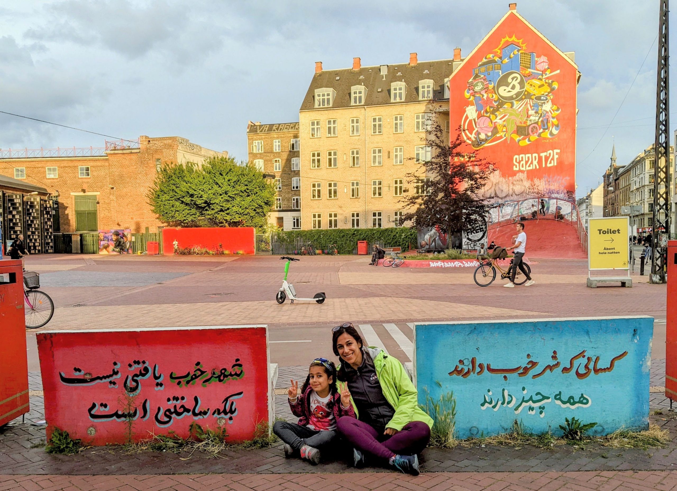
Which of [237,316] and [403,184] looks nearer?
[237,316]

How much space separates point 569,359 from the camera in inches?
167

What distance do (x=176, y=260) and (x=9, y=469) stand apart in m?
32.2

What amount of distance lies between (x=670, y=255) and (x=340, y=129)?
153 feet

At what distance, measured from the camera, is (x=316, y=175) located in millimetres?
50656

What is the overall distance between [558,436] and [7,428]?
4953 mm

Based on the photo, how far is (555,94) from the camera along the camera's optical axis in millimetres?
37281

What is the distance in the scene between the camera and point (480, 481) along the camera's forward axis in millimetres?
3605

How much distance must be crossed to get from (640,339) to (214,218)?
131 ft

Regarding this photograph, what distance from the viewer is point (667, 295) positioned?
16.4 ft

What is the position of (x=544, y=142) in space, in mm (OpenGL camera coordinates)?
(14950, 7460, -37531)

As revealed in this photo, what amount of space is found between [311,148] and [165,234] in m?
16.8

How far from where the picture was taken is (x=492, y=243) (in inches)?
655

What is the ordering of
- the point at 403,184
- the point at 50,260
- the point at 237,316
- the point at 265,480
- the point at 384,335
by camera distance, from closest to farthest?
the point at 265,480, the point at 384,335, the point at 237,316, the point at 50,260, the point at 403,184

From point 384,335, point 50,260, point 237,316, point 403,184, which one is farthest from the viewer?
point 403,184

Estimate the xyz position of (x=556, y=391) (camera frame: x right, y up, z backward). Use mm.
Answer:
(1810, -1214, -4285)

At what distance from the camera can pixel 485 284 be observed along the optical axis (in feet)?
54.8

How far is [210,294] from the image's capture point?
15680 mm

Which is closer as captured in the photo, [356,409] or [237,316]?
[356,409]

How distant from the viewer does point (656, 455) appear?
13.0ft

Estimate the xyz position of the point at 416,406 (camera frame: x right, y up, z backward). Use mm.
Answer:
(601, -1244, -3980)

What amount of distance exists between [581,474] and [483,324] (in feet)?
4.09

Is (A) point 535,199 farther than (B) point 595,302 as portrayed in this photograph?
Yes
